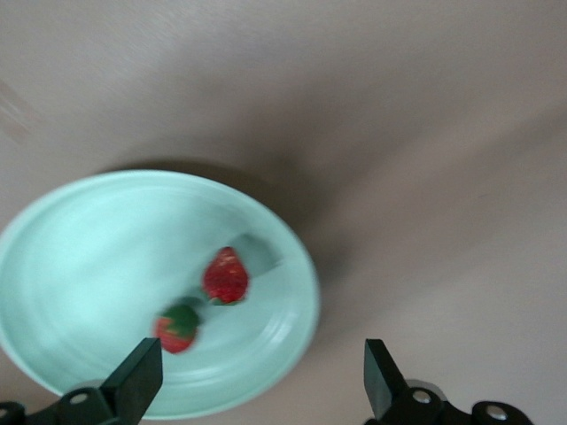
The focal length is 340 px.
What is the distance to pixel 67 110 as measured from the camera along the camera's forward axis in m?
0.184

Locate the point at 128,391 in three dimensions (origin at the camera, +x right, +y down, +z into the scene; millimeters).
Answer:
(-55, 61, 118)

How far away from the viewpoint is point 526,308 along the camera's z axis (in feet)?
0.985

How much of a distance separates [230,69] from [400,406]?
0.174 m

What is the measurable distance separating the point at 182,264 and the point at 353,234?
0.119m

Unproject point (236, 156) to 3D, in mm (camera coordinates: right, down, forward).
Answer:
(-30, -36, 207)

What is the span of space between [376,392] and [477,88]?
0.617 feet

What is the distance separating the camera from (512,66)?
0.209 metres

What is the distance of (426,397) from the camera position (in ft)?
0.336

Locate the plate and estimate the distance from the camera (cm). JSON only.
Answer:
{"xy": [81, 239], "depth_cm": 21.0}

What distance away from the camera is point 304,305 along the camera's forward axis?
24.0 centimetres

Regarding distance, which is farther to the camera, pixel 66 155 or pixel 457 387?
pixel 457 387

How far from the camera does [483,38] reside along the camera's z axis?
199mm

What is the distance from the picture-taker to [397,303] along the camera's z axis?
0.275m

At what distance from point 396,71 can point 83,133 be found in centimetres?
18.2

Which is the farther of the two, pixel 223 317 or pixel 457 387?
pixel 457 387

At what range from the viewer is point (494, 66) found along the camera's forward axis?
0.207 m

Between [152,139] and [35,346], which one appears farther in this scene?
[35,346]
